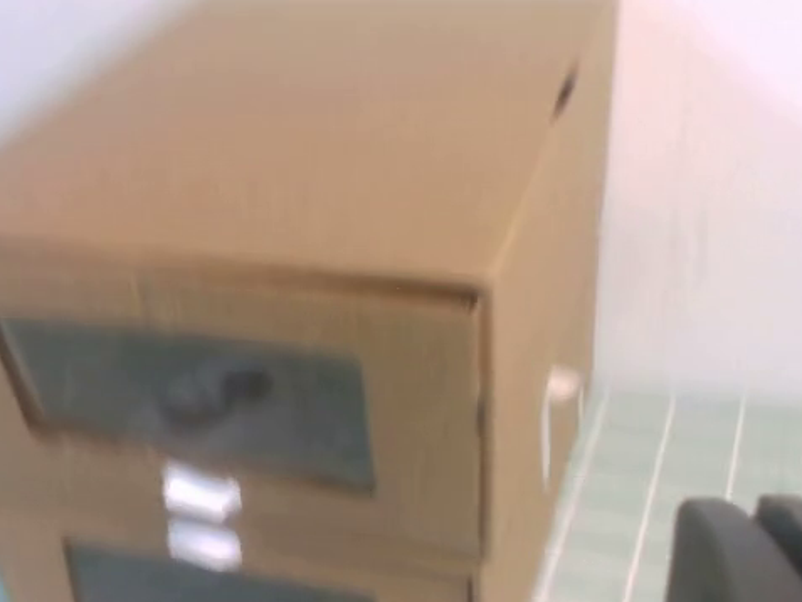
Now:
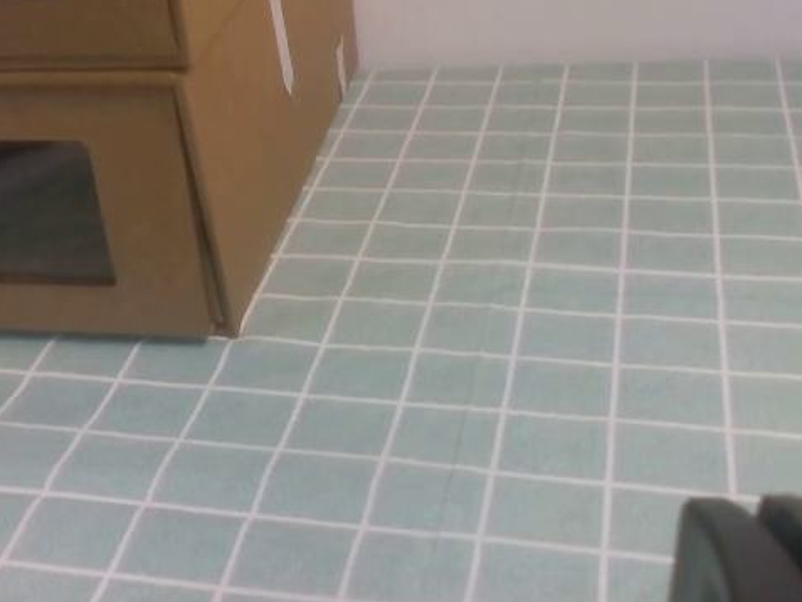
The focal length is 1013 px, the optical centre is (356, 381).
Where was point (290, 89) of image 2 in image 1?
[546, 479]
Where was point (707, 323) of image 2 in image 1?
out of view
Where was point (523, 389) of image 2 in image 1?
out of view
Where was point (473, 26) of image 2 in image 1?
[716, 367]
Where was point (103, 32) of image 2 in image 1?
[413, 532]
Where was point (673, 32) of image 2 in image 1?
out of view
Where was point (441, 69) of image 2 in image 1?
[678, 401]
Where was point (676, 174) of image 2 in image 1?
out of view
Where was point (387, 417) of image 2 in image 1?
out of view
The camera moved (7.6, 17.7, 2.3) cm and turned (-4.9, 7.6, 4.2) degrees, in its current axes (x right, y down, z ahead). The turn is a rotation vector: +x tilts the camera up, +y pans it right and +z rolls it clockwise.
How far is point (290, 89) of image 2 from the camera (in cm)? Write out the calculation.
Match in image 1: (546, 479)
Lens distortion: small
With the camera's turn undone = (546, 479) rotated by (4.9, -7.6, -4.2) degrees = (412, 382)
Parallax in y = 382 - 89 = 293 px
Pixels from centre = 382 - 381 = 1 px
Depth = (focal length · move down - pixels from centre · move ahead) / parallax = (1013 · 17.7 - 1 · 2.3) / 293 = (17930.1 - 2.3) / 293 = 17927.8 / 293 = 61.2 cm
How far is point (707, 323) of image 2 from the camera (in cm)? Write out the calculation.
Match in image 1: out of view, so can't triangulate
Depth by eye ≈ 51.0 cm
